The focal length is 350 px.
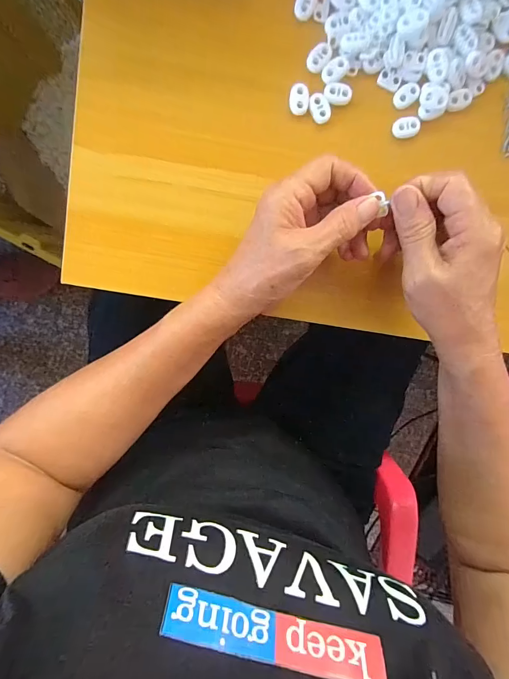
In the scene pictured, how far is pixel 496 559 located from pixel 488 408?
5.10 inches

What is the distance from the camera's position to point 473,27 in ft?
0.893

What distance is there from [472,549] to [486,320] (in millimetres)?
202

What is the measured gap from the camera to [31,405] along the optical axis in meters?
0.272

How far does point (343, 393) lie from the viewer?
463mm

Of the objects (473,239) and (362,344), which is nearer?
(473,239)

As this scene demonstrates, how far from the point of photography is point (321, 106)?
0.930 ft

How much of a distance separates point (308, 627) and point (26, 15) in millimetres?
906

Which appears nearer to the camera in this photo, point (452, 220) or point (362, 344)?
point (452, 220)

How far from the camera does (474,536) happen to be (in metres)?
0.291

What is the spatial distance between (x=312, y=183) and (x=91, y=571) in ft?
0.837

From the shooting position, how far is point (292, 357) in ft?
1.556

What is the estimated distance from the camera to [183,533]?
190 mm

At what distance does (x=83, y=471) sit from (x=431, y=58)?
429 mm

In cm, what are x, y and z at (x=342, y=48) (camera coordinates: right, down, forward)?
(7.0, -23.0, 27.6)

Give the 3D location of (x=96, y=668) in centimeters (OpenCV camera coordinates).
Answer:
(-6.0, 12.5, 13.3)

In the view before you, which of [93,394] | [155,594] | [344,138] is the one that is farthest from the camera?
[344,138]

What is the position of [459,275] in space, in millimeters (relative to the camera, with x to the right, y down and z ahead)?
(132, -41, 225)

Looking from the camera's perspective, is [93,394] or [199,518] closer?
[199,518]

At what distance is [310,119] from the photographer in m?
0.288

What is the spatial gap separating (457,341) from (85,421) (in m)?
0.276

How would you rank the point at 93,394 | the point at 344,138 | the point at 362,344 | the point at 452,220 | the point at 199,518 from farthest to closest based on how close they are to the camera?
the point at 362,344 > the point at 344,138 > the point at 93,394 > the point at 452,220 > the point at 199,518

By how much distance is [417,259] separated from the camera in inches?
9.25
